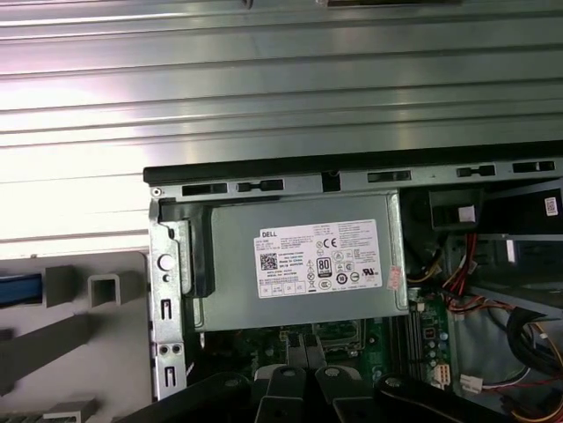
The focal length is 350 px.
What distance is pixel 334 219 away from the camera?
219mm

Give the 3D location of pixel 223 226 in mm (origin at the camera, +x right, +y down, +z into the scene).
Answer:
(-36, 6, 216)

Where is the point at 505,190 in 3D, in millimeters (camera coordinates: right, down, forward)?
(182, -21, 281)

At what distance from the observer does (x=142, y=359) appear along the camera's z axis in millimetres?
360

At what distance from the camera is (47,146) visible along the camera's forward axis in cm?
37.3

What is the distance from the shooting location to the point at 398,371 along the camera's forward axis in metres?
0.349

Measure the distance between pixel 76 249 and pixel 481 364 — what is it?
0.450 metres

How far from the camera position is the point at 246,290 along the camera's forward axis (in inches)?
8.47

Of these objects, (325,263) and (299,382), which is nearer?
(299,382)

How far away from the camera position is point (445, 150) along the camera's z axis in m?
0.213

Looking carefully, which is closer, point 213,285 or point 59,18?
point 213,285

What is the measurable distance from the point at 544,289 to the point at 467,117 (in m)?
0.194

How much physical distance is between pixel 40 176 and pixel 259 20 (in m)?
0.295

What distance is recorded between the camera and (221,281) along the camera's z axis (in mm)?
215

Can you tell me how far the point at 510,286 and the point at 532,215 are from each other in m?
0.087

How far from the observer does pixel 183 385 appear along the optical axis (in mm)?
196

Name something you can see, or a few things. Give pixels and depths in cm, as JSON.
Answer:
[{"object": "blue strip", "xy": [18, 286], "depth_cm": 29.8}, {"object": "grey holder", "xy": [106, 344], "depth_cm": 35.9}]

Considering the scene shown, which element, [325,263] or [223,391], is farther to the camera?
[325,263]
